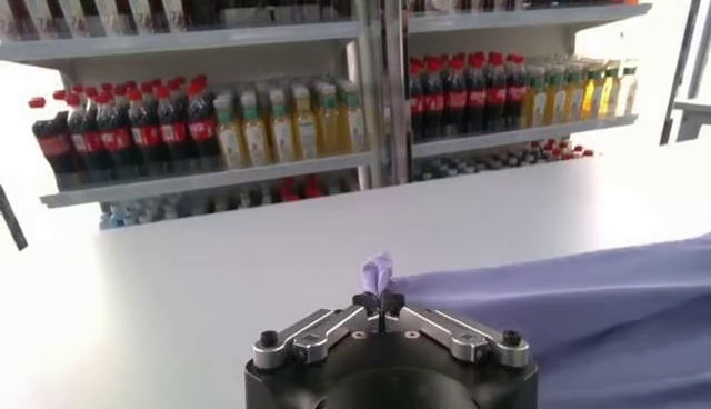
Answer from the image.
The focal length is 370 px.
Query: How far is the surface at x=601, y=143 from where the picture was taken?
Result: From where the picture was taken, the surface at x=601, y=143 is about 1488 millimeters away.
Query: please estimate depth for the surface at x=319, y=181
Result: As far as I can tell, the surface at x=319, y=181 is 1267 millimeters from the camera.
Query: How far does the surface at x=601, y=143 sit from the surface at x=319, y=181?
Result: Measured in 3D, the distance from the surface at x=319, y=181 to the surface at x=601, y=143 is 1166 millimeters.
